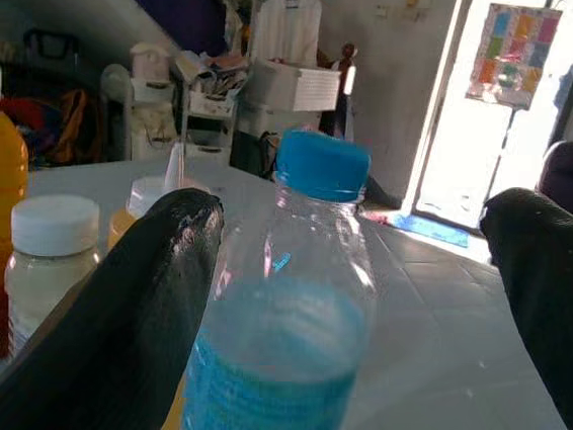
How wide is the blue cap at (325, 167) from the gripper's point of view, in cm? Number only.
2.1
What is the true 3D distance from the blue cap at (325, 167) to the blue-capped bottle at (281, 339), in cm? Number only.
5.5
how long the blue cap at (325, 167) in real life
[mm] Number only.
30
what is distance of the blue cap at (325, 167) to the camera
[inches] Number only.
5.1
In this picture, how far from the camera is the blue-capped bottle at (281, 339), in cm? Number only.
12.5
